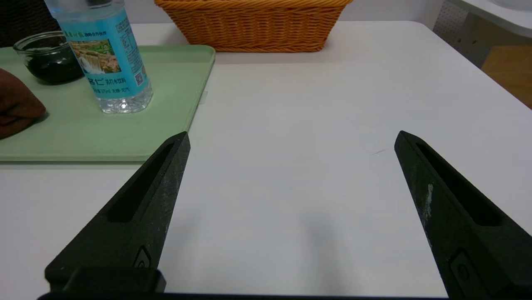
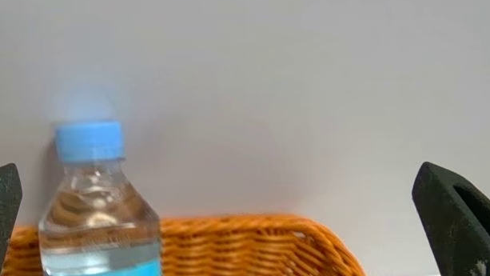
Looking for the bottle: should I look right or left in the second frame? Left.
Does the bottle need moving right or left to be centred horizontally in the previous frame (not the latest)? Right.
